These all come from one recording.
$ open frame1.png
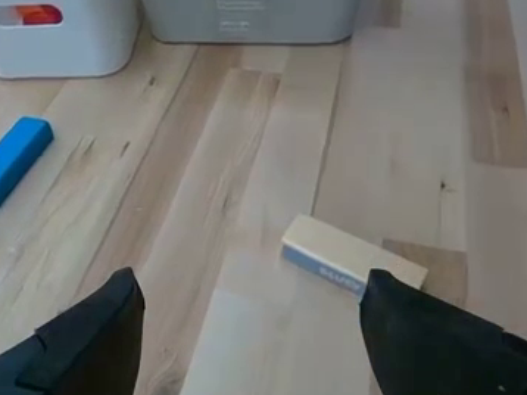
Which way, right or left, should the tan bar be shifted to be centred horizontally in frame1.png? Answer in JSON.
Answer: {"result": "left"}
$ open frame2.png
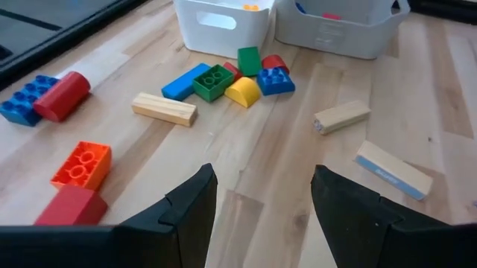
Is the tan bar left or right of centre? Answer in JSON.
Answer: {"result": "left"}
